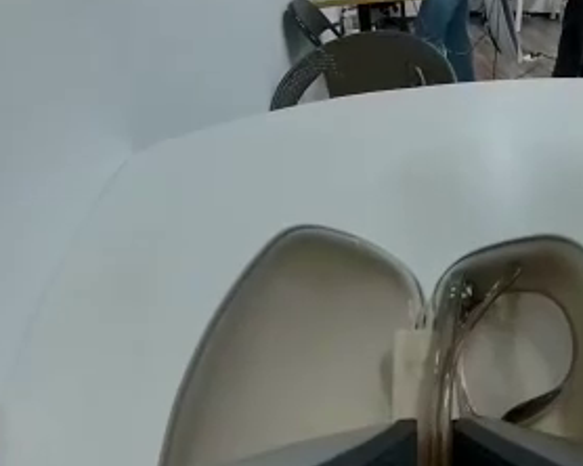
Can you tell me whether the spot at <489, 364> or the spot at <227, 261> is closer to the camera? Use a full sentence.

Between the spot at <489, 364> and the spot at <227, 261>, the one more in the foreground is the spot at <489, 364>.

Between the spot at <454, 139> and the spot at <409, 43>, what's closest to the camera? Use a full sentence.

The spot at <454, 139> and the spot at <409, 43> differ in depth, and the closer of them is the spot at <454, 139>.

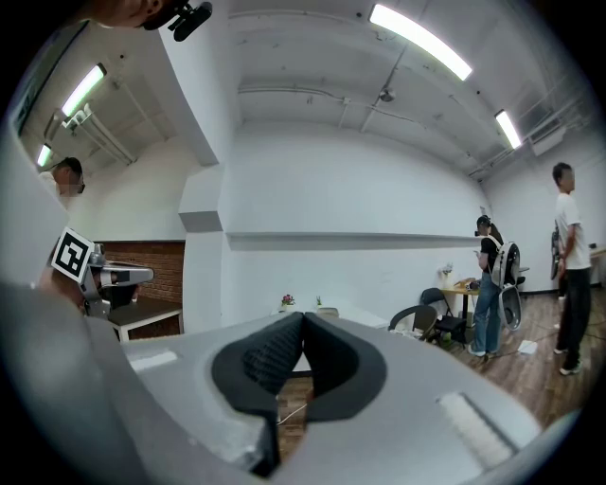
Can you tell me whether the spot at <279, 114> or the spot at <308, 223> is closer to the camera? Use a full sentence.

Between the spot at <279, 114> and the spot at <308, 223>, the one more in the foreground is the spot at <308, 223>.

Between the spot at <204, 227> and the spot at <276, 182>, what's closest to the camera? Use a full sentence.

The spot at <204, 227> and the spot at <276, 182> differ in depth, and the closer of them is the spot at <204, 227>.

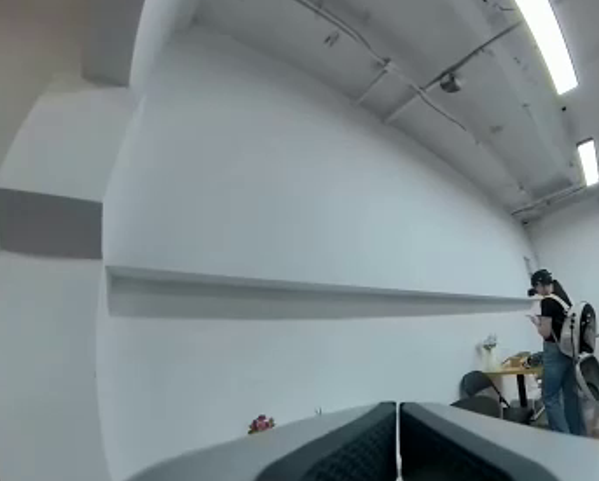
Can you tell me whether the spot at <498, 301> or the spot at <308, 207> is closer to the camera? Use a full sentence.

Between the spot at <498, 301> and the spot at <308, 207>, the one more in the foreground is the spot at <308, 207>.

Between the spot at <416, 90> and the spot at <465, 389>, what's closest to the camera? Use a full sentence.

The spot at <416, 90> and the spot at <465, 389> differ in depth, and the closer of them is the spot at <465, 389>.

